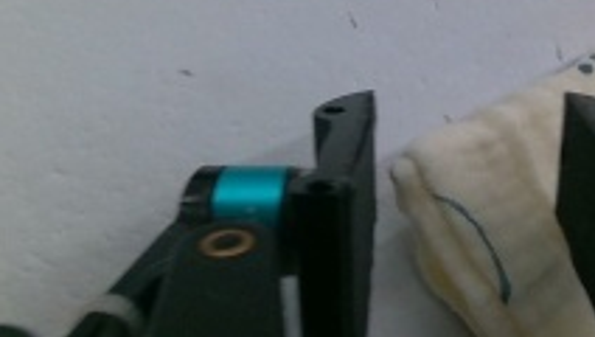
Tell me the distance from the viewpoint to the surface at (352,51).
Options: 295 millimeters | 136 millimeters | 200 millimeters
136 millimeters
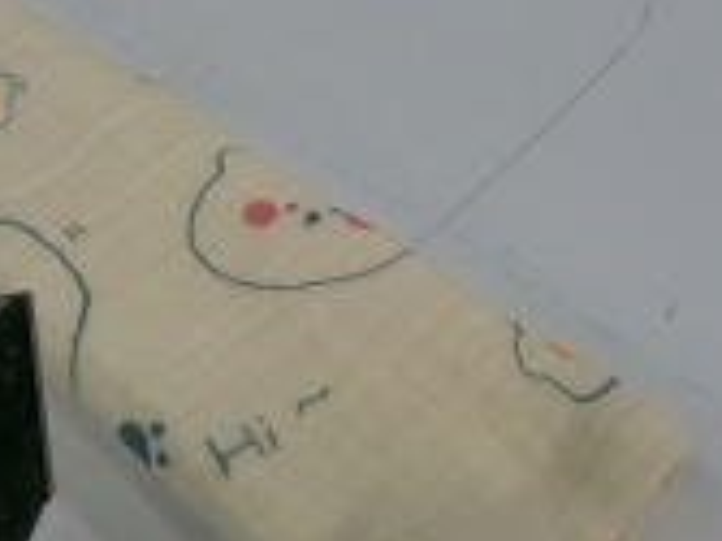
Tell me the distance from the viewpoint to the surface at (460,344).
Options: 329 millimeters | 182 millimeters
182 millimeters
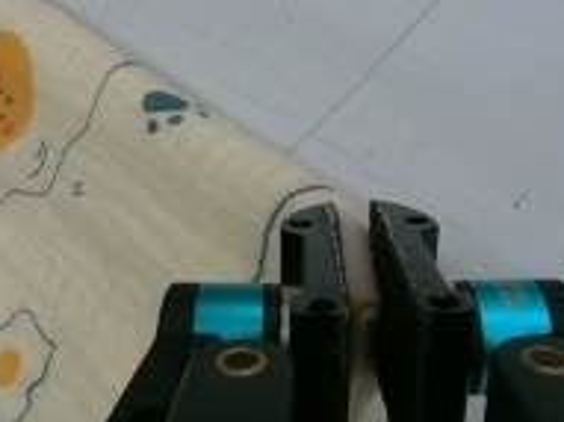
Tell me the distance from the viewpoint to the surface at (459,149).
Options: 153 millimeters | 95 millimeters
153 millimeters
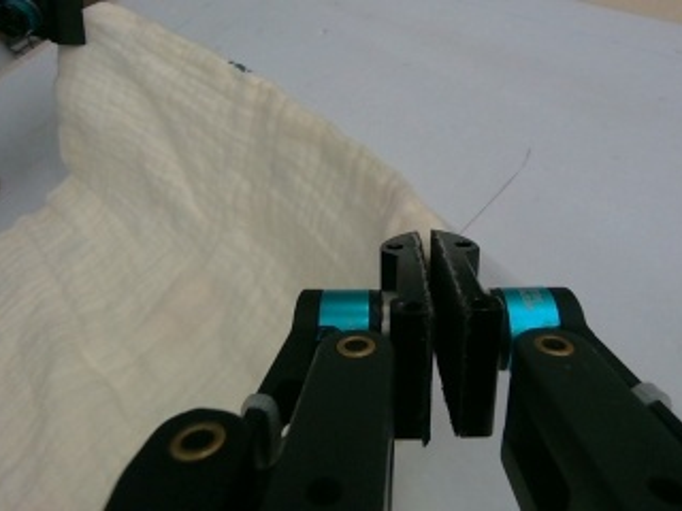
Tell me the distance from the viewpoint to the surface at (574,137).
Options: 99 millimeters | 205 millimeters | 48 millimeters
205 millimeters
